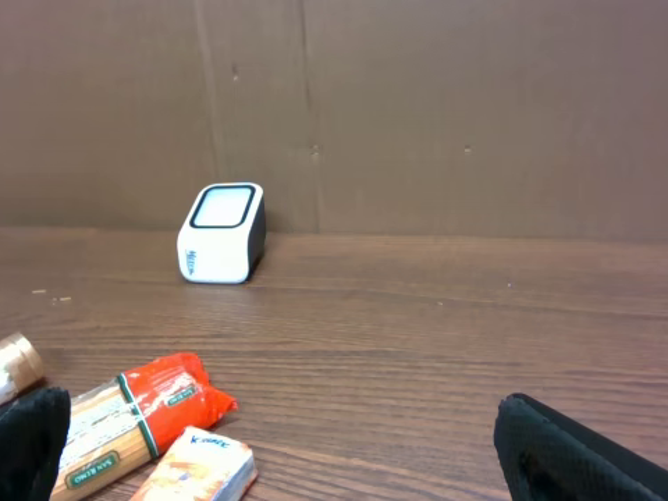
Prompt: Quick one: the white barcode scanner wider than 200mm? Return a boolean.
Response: False

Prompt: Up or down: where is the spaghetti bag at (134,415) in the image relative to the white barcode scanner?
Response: Down

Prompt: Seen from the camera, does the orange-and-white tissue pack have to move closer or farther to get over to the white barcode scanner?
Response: Farther

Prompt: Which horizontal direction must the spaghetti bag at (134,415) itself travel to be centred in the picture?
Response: Right

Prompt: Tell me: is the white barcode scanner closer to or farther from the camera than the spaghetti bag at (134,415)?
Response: Farther

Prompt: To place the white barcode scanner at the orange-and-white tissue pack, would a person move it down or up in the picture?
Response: Down

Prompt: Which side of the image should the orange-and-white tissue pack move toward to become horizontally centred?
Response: Right

